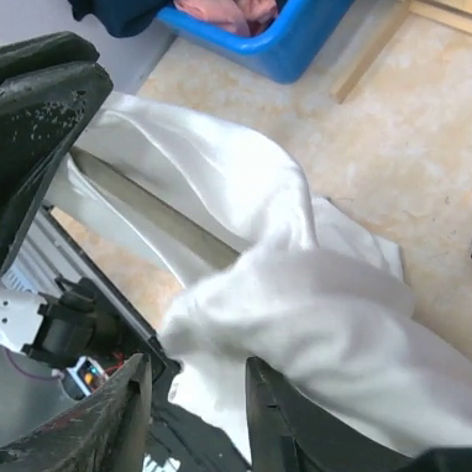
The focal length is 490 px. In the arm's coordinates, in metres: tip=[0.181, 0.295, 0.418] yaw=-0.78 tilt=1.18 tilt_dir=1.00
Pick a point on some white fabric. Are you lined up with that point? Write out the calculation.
White fabric: at (305, 316)
Going straight down, the gripper lands at: (377, 404)
Error right in the image ≈ 0.033 m, after correcting for the viewing angle (in raw pixels, the point is left of the landing spot)
Error up in the image ≈ 0.011 m
Image right, in the arm's axes = (cos(yaw), sin(yaw)) = (cos(-0.78), sin(-0.78)) = (0.711, -0.703)
Image up, in the arm's axes = (-sin(yaw), cos(yaw)) = (0.703, 0.711)
Move = error right × image right + error up × image up = 0.033 × (0.711, -0.703) + 0.011 × (0.703, 0.711) = (0.031, -0.015) m
Goal = tip + move = (0.181, 0.295) + (0.031, -0.015) = (0.212, 0.280) m
Distance to move = √(0.031² + (-0.015)²) = 0.034 m
Lined up (within 0.02 m)? 0.034 ≥ 0.02, so no
